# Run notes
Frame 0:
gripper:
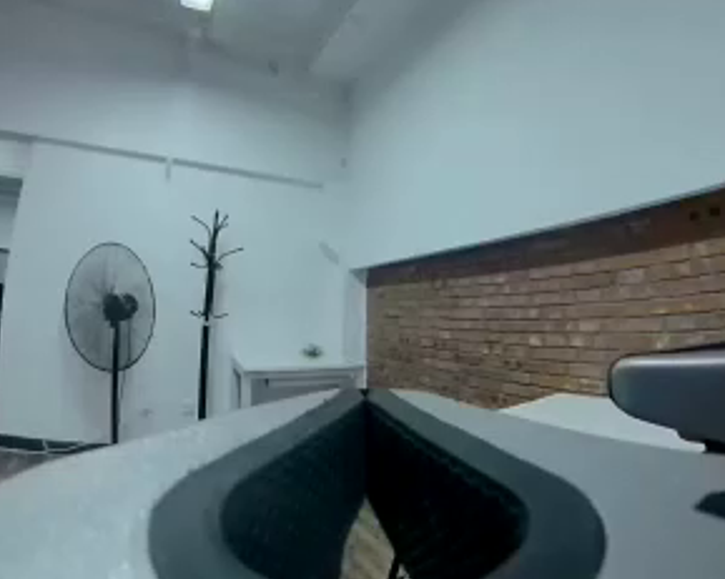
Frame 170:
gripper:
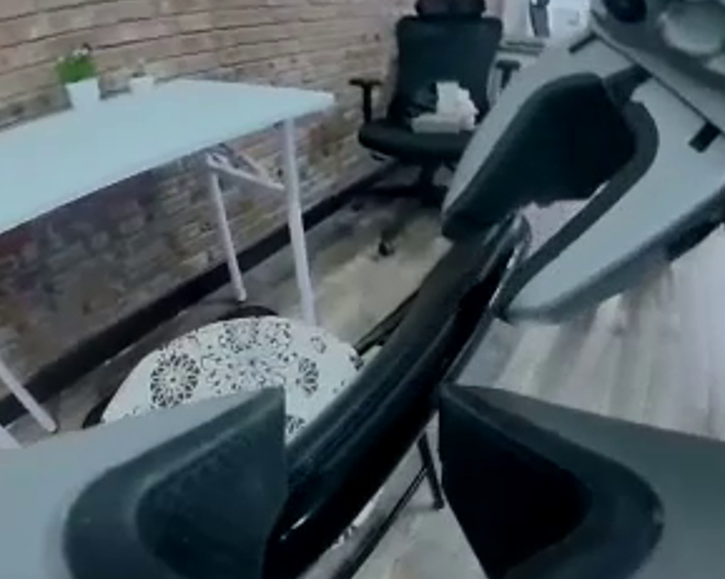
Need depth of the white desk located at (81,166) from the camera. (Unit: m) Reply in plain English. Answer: The white desk located at (81,166) sits 0.41m from the camera.
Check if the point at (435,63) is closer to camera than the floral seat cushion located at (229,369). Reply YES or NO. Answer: NO
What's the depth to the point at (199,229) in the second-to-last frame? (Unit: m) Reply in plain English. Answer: In camera coordinates, the point at (199,229) in the second-to-last frame has a depth of 2.57m.
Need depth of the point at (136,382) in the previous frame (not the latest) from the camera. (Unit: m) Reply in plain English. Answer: Looking through the camera, the point at (136,382) in the previous frame (not the latest) is about 2.38m away.
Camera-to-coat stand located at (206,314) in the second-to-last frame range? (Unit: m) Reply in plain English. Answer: From where the picture was taken, the coat stand located at (206,314) in the second-to-last frame is about 2.40m away.
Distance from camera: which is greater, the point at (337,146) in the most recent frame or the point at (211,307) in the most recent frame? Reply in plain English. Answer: Given the point at (337,146) in the most recent frame and the point at (211,307) in the most recent frame, the farther one from the lens is the point at (337,146) in the most recent frame.
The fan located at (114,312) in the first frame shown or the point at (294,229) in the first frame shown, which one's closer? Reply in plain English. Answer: Of the two, the point at (294,229) in the first frame shown and the fan located at (114,312) in the first frame shown, the one nearest the camera is the fan located at (114,312) in the first frame shown.
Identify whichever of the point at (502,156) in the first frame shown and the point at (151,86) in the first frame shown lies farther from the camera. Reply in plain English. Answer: Comparing the point at (151,86) in the first frame shown and the point at (502,156) in the first frame shown, the more distant object is the point at (151,86) in the first frame shown.
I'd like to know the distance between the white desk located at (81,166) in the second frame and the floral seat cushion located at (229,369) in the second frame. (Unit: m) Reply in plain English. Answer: Going straight from the white desk located at (81,166) in the second frame to the floral seat cushion located at (229,369) in the second frame covers 0.37m.
